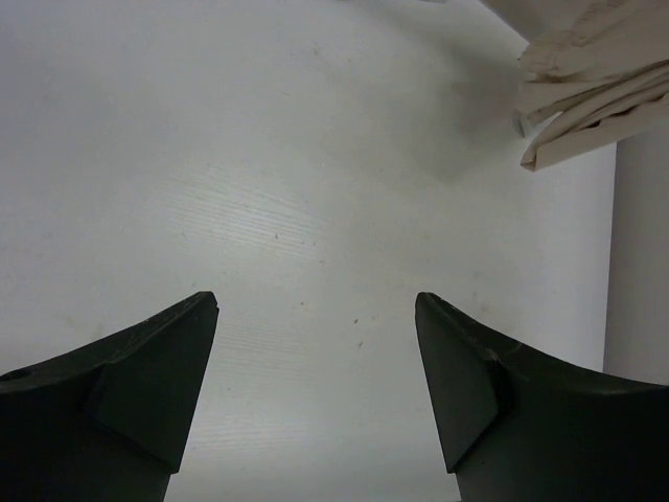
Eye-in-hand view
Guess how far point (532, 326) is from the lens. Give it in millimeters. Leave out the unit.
617
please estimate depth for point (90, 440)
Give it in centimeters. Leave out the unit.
7.2
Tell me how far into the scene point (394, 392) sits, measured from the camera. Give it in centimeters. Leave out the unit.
46.4
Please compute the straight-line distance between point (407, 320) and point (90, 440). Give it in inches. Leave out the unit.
16.8
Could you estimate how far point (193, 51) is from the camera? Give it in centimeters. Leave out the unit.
36.3
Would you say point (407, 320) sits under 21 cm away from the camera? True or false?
false
